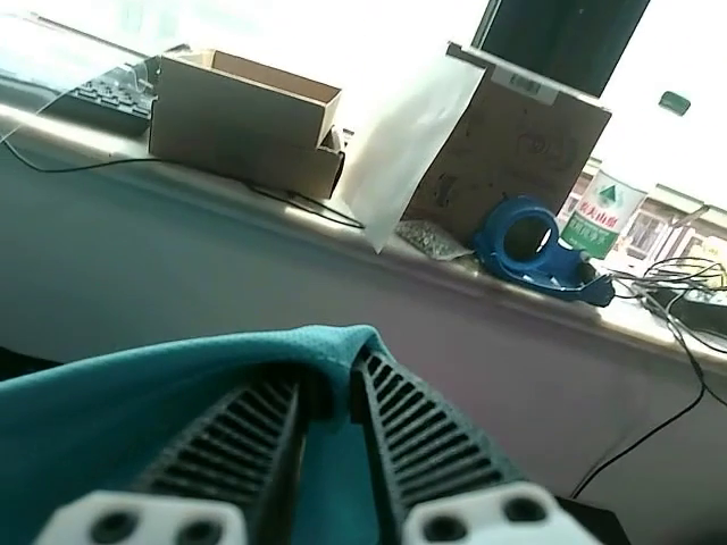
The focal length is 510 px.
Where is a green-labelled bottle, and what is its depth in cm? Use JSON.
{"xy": [603, 217], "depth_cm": 60.0}
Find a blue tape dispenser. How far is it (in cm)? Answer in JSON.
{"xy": [540, 245], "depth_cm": 60.8}
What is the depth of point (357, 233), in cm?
53.1
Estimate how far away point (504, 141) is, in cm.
56.4
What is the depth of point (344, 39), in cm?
89.6
